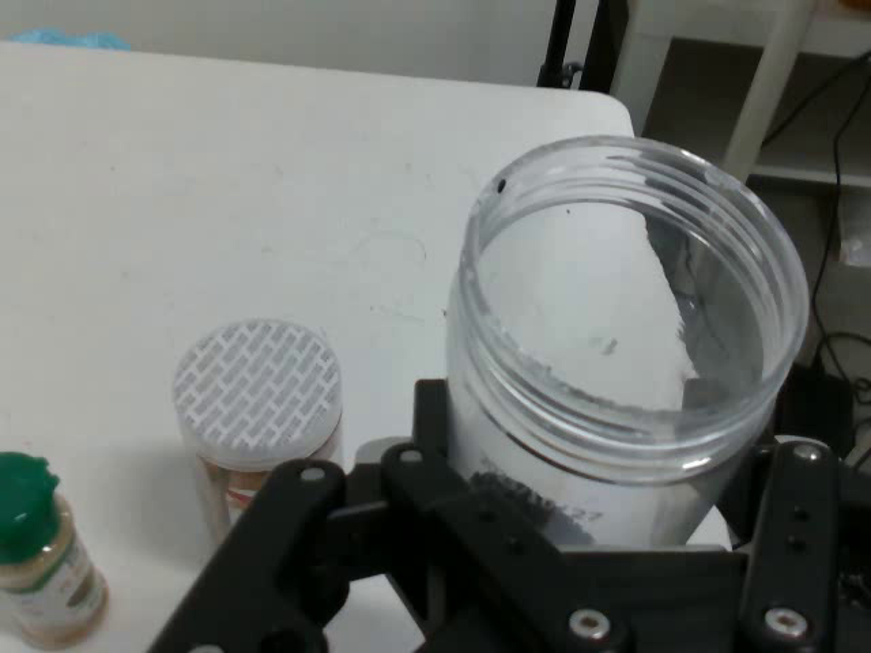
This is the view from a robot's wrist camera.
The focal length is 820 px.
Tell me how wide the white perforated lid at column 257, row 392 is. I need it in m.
That'd be about 0.061 m.
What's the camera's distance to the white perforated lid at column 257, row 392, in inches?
Approximately 12.5 in.
